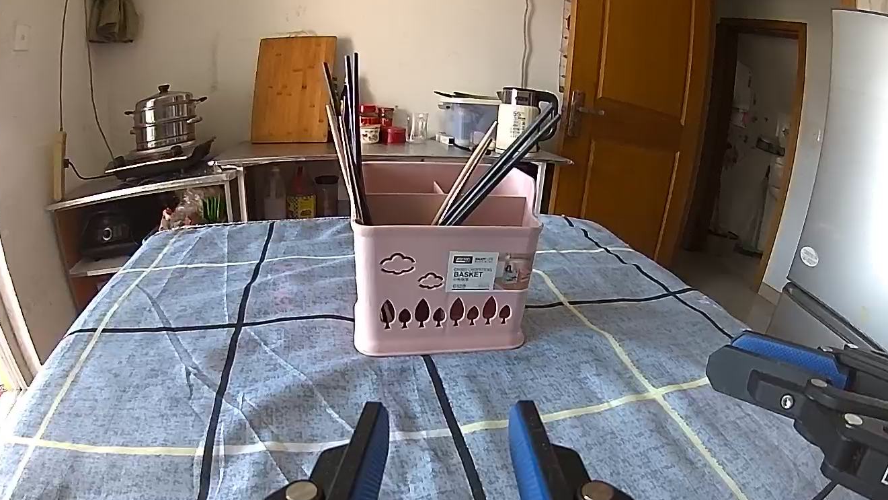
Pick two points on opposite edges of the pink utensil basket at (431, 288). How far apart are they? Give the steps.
Real size ≈ 17.0 cm
Edges: (446, 163), (446, 352)
Size in pixels = 352 - 163 = 189 px
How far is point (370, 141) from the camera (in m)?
1.431
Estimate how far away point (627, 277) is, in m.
0.501
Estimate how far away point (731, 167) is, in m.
2.806
